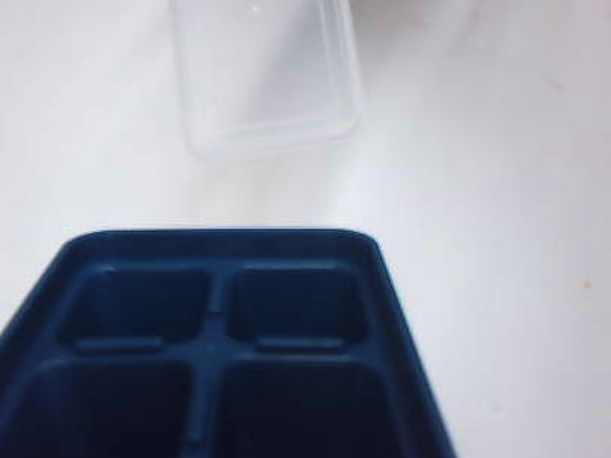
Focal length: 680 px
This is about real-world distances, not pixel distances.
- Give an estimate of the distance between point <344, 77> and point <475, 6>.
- It comes to 11.7 cm.
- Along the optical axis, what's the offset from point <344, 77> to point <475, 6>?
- 6.0 cm farther.
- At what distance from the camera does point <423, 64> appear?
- I'd estimate 38.9 cm.
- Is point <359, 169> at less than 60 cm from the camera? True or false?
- True.
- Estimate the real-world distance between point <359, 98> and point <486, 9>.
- Straight line: 13.2 cm.
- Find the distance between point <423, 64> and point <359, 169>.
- Around 9.5 cm.
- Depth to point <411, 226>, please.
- 31.4 cm from the camera.
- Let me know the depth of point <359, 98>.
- Somewhere near 35.5 cm.
